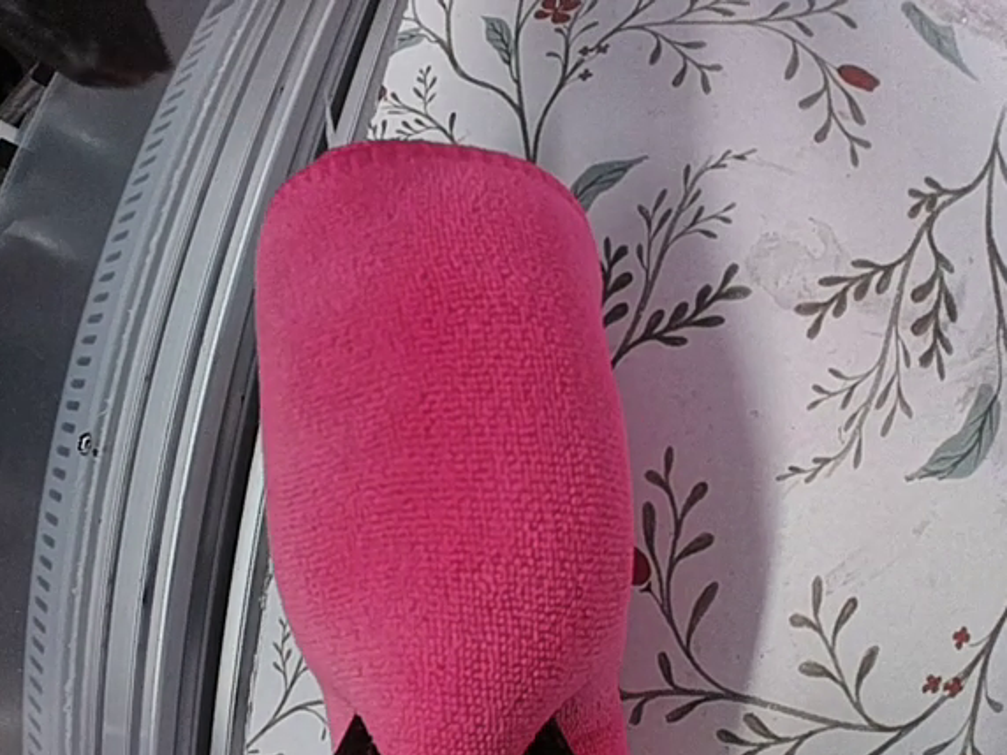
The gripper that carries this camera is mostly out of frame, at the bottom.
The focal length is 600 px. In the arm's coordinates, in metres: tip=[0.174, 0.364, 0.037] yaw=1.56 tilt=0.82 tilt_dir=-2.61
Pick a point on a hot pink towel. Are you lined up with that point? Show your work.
Hot pink towel: at (449, 479)
Spot straight below the gripper: (529, 686)
Error right in the image ≈ 0.013 m, ignoring height (the point only appears left of the landing spot because of the viewpoint)
Error up in the image ≈ 0.039 m
Image right, in the arm's axes = (cos(yaw), sin(yaw)) = (cos(1.56), sin(1.56)) = (0.011, 1.000)
Image up, in the arm's axes = (-sin(yaw), cos(yaw)) = (-1.000, 0.011)
Move = error right · image right + error up · image up = 0.013 · (0.011, 1.000) + 0.039 · (-1.000, 0.011) = (-0.039, 0.013) m
New position = tip + move = (0.174, 0.364) + (-0.039, 0.013) = (0.135, 0.377) m
Length of the move = √((-0.039)² + 0.013²) = 0.041 m
Lined up (within 0.02 m)? 0.041 ≥ 0.02, so no
